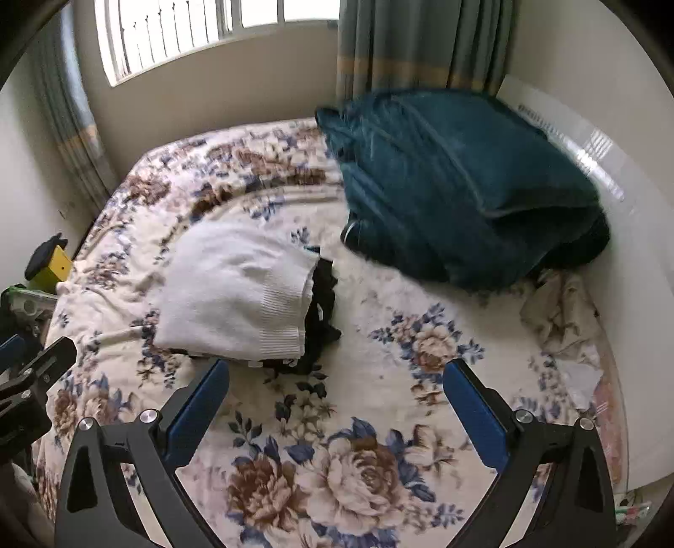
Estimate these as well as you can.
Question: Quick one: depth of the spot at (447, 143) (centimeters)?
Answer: 51.5

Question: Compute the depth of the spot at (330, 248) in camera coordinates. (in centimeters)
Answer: 56.6

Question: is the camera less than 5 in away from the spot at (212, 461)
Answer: no

